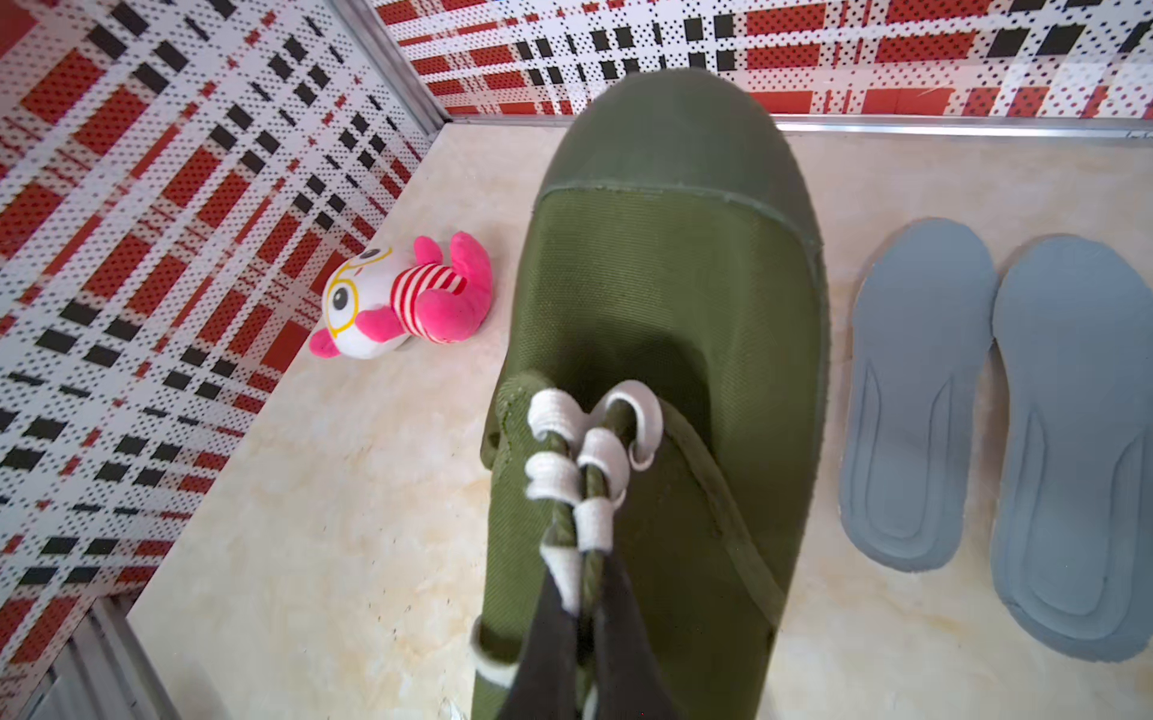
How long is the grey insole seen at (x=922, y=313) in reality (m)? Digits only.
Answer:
0.248
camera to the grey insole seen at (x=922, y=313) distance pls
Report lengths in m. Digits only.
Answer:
0.295
